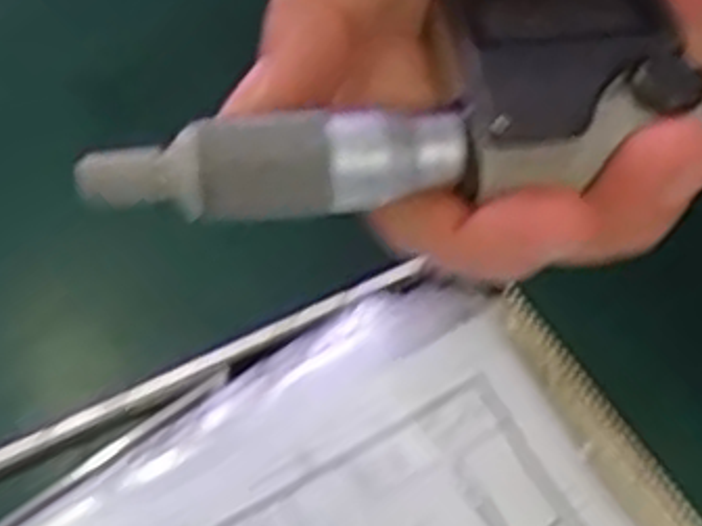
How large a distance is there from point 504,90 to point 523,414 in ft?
0.23

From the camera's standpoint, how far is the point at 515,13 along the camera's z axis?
0.729 ft

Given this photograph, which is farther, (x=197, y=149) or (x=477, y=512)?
(x=477, y=512)

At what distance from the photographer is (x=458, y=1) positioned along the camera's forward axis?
0.741ft

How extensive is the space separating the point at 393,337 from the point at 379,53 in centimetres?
5.8

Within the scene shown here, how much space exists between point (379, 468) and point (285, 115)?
7.1cm

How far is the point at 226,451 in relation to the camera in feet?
0.76

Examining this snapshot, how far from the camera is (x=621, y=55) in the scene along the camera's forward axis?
0.22m

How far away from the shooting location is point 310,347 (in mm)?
256

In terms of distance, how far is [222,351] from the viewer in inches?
12.80

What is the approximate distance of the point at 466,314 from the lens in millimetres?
247

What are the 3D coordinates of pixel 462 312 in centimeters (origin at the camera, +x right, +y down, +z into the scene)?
(2.3, 1.0, 24.8)

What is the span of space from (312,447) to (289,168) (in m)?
0.06

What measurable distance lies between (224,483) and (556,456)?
0.215ft

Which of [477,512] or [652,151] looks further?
[477,512]

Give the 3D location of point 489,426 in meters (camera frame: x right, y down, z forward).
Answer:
(0.027, 0.032, 0.242)

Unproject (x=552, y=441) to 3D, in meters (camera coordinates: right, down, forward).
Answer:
(0.039, 0.035, 0.242)

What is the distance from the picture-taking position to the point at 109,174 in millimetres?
207

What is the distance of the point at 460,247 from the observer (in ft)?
0.71
